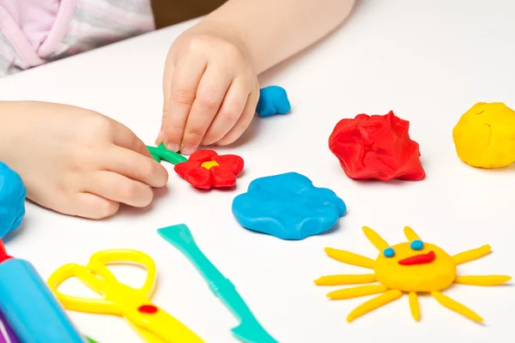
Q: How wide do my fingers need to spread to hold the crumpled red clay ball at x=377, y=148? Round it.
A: 6 cm.
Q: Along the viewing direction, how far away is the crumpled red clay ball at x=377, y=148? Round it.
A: 65 cm.
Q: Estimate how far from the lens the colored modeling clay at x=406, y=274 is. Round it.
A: 56 cm.
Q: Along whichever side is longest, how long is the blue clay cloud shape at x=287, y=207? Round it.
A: 7 cm.
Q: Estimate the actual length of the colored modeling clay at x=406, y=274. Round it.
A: 11 cm.
